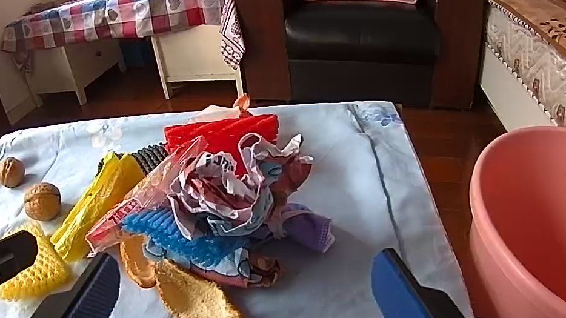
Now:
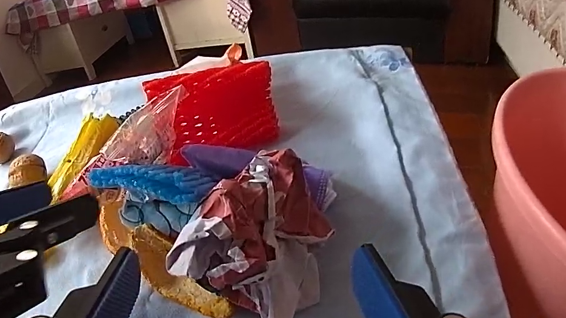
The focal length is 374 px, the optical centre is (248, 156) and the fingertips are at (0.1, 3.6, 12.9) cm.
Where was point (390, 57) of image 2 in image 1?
[382, 112]
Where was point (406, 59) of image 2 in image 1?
[396, 114]
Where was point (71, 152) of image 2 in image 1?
[93, 186]
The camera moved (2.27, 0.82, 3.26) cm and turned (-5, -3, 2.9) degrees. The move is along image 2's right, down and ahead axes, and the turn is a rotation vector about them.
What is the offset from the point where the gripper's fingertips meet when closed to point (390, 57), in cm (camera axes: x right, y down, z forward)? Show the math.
Match in image 1: (382, 112)
Lens distortion: too large to triangulate
Estimated depth: about 31.6 cm
Right of the camera: about 13.0 cm
Down from the camera: about -9.1 cm
Offset = (right, down, depth) - fingertips = (13.0, -9.1, 31.6) - (0.1, 3.6, 12.9) = (12.9, -12.7, 18.7) cm
Would closing now pinch that exact spot? no
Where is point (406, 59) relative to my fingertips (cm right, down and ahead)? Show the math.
Match in image 1: (396, 114)
Lens distortion: too large to triangulate
Estimated depth: about 31.4 cm
Right of the camera: about 14.6 cm
Down from the camera: about -9.0 cm
Offset = (right, down, depth) - fingertips = (14.6, -9.0, 31.4) - (0.1, 3.6, 12.9) = (14.5, -12.6, 18.5) cm
Would closing now pinch that exact spot? no
